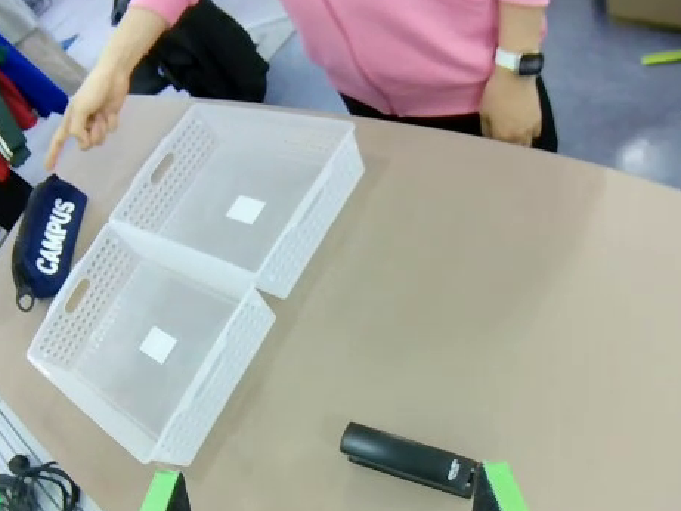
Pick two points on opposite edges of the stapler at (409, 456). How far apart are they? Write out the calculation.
Actual size: about 3.1 cm
Endpoints: (403, 477), (414, 442)
Size in pixels = sqrt((414 - 403)^2 + (477 - 442)^2) = 37 px
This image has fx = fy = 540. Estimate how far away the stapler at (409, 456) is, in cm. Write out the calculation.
Distance from the camera = focal length * actual size / size in pixels = 540 * 3.1 / 37 = 45.2 cm
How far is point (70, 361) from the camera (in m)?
0.684
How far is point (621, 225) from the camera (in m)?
0.475
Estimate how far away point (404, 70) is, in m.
0.668
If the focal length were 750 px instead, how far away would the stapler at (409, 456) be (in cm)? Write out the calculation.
Distance from the camera = focal length * actual size / size in pixels = 750 * 3.1 / 37 = 62.8 cm
